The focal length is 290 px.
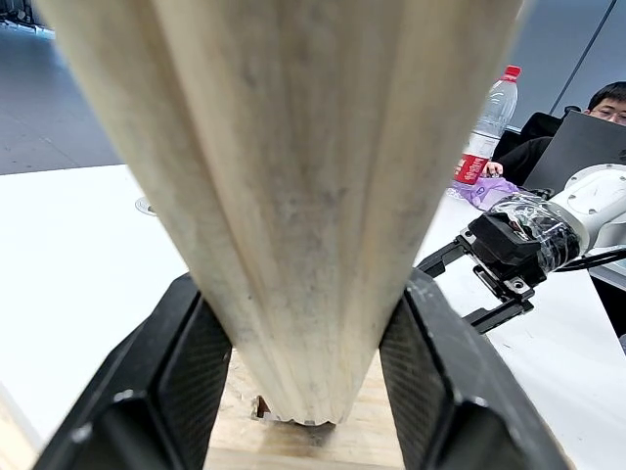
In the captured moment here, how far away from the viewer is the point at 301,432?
0.128 metres

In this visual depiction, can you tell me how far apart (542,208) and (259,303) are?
0.279 meters

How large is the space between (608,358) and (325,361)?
17.99 inches

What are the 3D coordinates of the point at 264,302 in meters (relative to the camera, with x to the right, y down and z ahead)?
(-0.010, 0.011, 0.063)

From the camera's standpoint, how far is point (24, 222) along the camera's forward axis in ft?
0.902

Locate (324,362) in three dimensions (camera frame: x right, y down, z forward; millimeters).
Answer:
(3, 31, 81)

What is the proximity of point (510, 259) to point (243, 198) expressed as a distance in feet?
0.776

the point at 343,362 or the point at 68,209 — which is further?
the point at 68,209

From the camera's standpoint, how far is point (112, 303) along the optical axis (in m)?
0.232

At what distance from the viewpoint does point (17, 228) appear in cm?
26.6

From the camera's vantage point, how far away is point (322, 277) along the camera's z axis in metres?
0.057

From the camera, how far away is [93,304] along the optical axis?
0.743ft

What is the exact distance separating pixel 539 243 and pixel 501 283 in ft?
0.137

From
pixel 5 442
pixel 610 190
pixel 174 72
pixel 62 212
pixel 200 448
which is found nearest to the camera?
pixel 174 72

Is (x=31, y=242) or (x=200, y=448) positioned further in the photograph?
(x=31, y=242)

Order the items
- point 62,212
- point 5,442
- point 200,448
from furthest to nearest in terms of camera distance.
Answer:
point 62,212 → point 5,442 → point 200,448

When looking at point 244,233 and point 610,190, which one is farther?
point 610,190

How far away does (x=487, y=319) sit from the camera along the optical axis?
0.250 m

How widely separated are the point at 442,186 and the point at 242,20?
3.6 centimetres

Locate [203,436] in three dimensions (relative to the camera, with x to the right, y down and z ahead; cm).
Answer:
(-2.4, 4.2, 6.6)

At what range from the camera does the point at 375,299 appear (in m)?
0.063

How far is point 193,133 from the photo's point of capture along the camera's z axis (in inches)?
1.62
